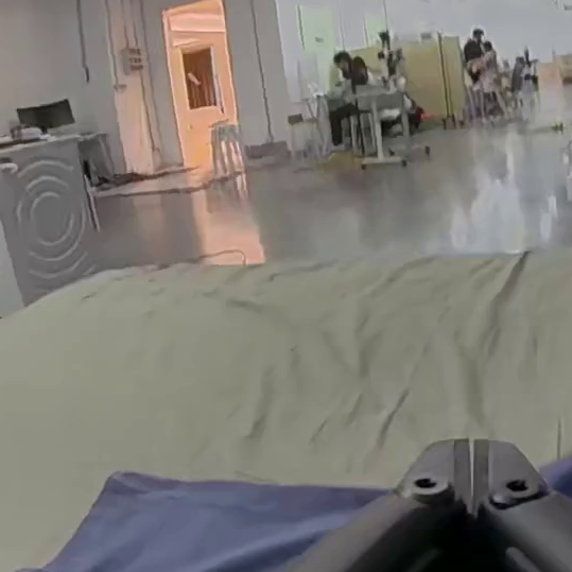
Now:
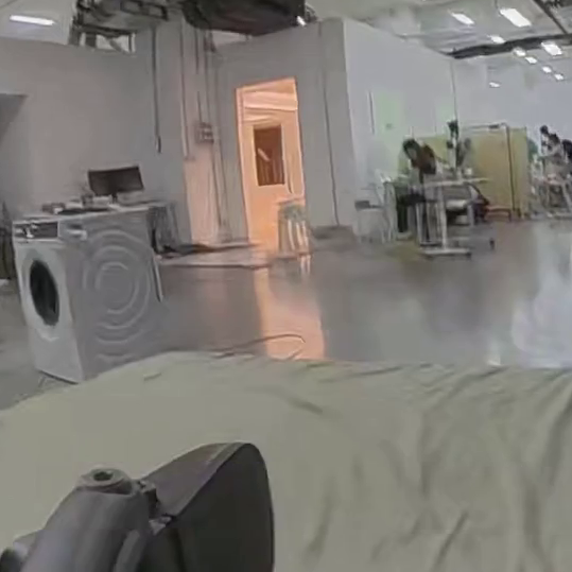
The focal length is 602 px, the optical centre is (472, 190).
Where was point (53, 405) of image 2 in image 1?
out of view
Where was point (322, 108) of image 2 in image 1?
[250, 27]
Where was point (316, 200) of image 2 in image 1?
[249, 119]
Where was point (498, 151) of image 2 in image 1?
[430, 59]
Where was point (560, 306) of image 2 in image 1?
[498, 208]
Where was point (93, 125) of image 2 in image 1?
[20, 63]
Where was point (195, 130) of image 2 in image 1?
[123, 57]
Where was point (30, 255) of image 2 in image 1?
out of view
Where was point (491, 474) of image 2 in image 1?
[431, 352]
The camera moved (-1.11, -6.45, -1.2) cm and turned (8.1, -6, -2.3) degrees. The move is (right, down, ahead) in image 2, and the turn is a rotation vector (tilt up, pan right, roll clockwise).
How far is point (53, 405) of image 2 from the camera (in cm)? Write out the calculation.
Match in image 1: out of view, so can't triangulate
Estimated depth ~ 110.3 cm
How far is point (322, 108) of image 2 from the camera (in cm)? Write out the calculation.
Match in image 1: (250, 27)
Lens distortion: too large to triangulate
Estimated depth ~ 769.4 cm
